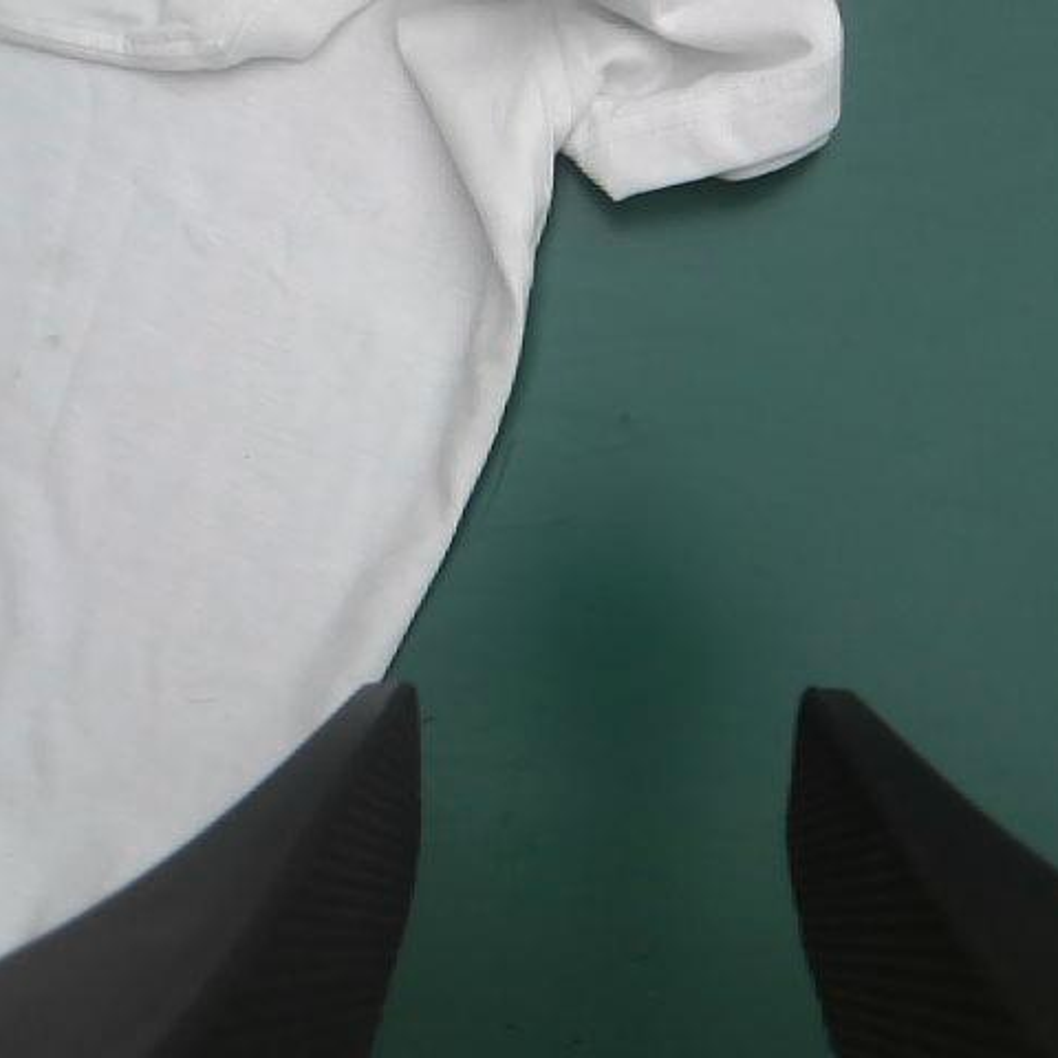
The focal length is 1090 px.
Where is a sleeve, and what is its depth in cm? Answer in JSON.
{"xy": [686, 89], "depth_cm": 30.7}
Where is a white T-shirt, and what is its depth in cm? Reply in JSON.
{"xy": [214, 241], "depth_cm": 32.4}
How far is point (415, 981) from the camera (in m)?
0.314
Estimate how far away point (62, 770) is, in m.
0.316
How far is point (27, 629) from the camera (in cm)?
32.0
